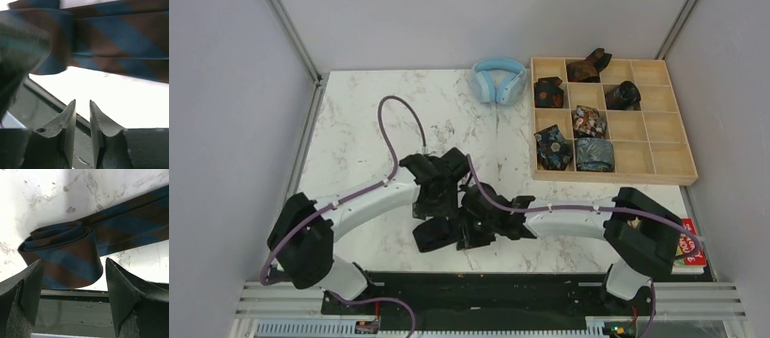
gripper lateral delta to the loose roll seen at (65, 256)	Left by 9 millimeters.
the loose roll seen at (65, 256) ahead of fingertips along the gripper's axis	13 millimeters.
